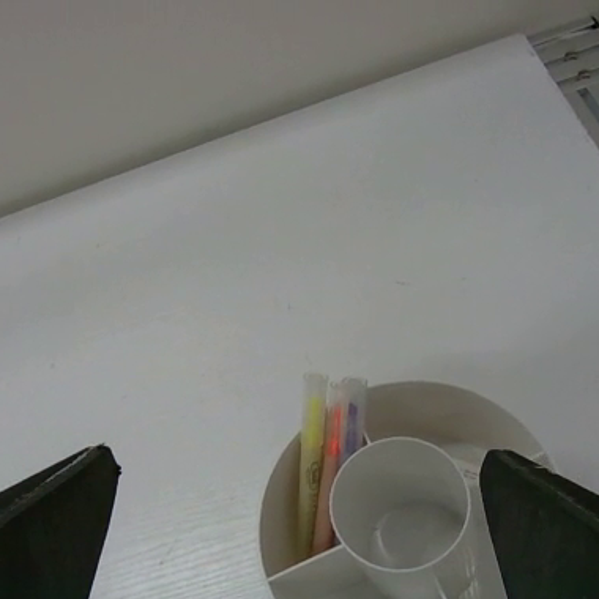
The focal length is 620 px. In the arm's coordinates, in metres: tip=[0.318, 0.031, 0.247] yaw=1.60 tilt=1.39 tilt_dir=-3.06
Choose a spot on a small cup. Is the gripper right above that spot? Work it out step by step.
Small cup: at (399, 505)
Going straight down, the gripper lands at: (390, 587)
Gap right in the image: about -0.001 m
Gap up in the image: about 0.059 m
Image right, in the arm's axes = (cos(yaw), sin(yaw)) = (cos(1.60), sin(1.60)) = (-0.029, 1.000)
Image up, in the arm's axes = (-sin(yaw), cos(yaw)) = (-1.000, -0.029)
Move = gap right * image right + gap up * image up = -0.001 * (-0.029, 1.000) + 0.059 * (-1.000, -0.029) = (-0.059, -0.003) m
Target = tip + move = (0.318, 0.031) + (-0.059, -0.003) = (0.259, 0.028) m
Distance to move = sqrt((-0.059)^2 + (-0.003)^2) = 0.059 m
Lined up (within 0.02 m)? 0.059 >= 0.02, so no
